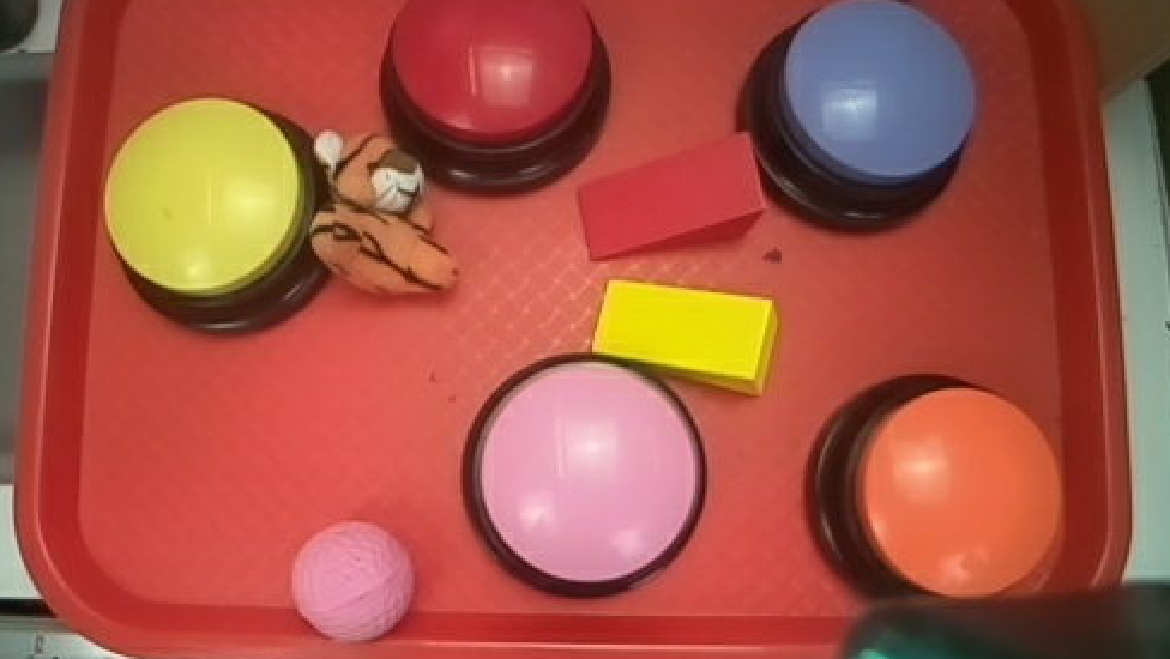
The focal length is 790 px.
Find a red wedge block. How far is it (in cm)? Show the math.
Pixel: (667, 195)
Edges: (580, 218), (758, 179)
Apparent size = √((758 - 580)² + (218 - 179)²) = 182 px
Physical size ≈ 6.7 cm
Distance = focal length × physical size / apparent size = 790 × 6.7 / 182 = 29.1 cm
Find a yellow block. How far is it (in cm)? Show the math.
Pixel: (686, 334)
Edges: (599, 310), (770, 349)
Apparent size = √((770 - 599)² + (349 - 310)²) = 175 px
Physical size ≈ 6.3 cm
Distance = focal length × physical size / apparent size = 790 × 6.3 / 175 = 28.4 cm
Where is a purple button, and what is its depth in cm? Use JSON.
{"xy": [864, 94], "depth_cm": 27.2}
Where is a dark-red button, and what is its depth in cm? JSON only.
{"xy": [497, 53], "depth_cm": 27.4}
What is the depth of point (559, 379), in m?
0.265
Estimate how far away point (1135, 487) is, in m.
0.311
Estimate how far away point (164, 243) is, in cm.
27.0
